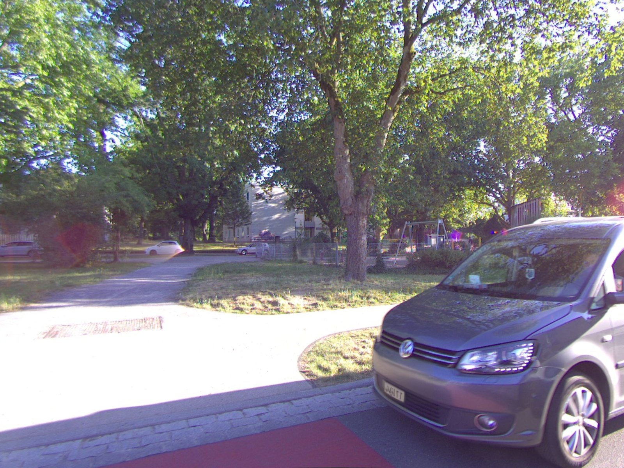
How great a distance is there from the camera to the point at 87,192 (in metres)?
16.4

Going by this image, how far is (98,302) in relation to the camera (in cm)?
794

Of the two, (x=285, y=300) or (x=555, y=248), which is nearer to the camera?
(x=555, y=248)

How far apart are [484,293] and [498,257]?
1.01 meters

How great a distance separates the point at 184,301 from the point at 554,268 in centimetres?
687

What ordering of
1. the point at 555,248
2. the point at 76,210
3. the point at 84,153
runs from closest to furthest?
the point at 555,248
the point at 76,210
the point at 84,153

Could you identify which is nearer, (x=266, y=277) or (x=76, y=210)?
(x=266, y=277)

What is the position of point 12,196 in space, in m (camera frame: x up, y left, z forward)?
(1.38, 11.38, 15.56)

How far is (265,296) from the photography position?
850 cm

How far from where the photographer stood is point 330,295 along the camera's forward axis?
28.7 feet

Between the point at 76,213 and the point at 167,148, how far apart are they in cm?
793

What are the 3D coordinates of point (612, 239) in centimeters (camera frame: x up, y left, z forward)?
(-5, -287, 347)

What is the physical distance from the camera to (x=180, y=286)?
31.7 feet

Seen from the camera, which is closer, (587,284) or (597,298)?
(597,298)

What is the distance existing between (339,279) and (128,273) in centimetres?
755

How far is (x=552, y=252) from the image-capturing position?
151 inches

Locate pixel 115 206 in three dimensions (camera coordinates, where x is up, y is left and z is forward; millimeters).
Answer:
(1405, 10212, 20895)

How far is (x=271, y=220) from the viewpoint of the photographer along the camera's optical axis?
64.2 m

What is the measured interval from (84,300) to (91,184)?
10.5 m

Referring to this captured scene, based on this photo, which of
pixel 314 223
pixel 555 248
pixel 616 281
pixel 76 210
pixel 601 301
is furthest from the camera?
pixel 314 223

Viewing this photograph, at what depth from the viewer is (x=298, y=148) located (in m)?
13.4

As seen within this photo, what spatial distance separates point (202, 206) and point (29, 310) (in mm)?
25428

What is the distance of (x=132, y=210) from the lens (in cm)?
2026
